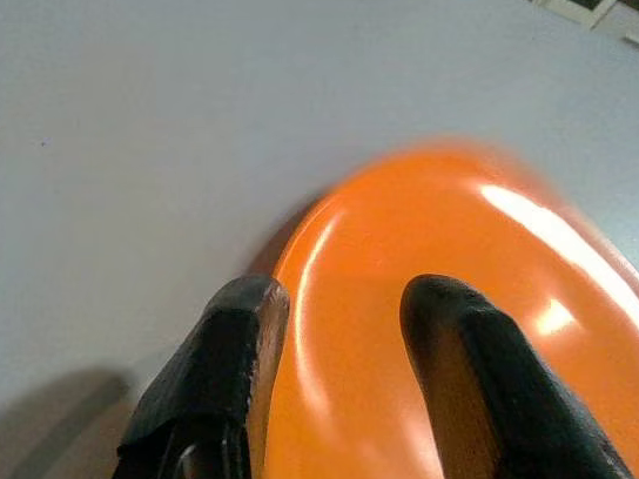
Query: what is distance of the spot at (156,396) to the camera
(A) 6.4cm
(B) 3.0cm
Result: A
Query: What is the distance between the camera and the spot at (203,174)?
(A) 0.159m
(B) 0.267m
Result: A
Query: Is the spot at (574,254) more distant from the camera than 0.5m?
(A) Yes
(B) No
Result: B
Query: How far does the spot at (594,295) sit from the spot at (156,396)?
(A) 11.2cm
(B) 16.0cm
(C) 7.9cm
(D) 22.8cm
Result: D
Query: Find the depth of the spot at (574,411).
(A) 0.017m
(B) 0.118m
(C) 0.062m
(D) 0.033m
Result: C
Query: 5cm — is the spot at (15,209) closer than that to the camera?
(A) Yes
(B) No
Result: B
